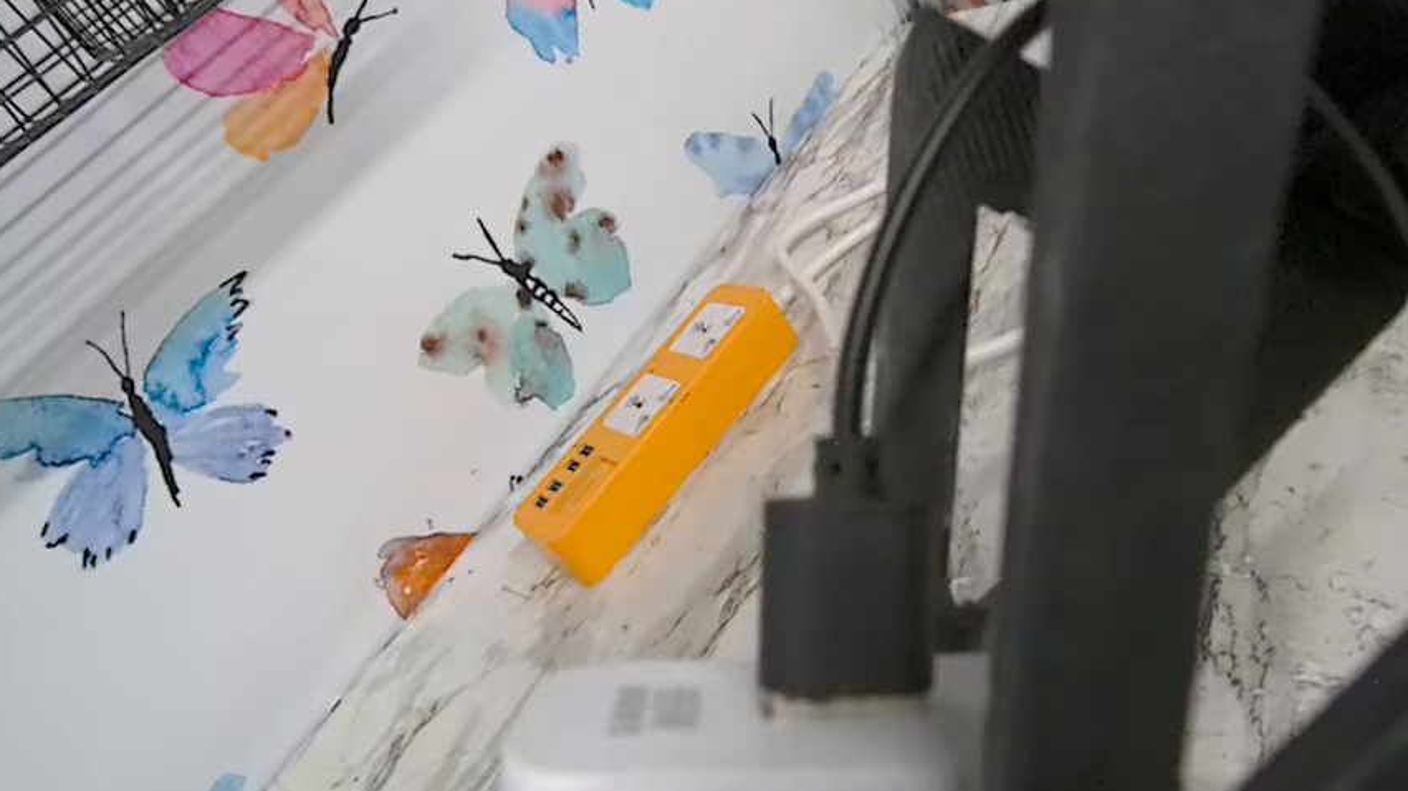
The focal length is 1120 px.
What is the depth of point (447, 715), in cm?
48.7
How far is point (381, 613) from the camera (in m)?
0.582
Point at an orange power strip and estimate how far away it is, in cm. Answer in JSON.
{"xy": [606, 487], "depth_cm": 50.8}
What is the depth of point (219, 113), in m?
0.540
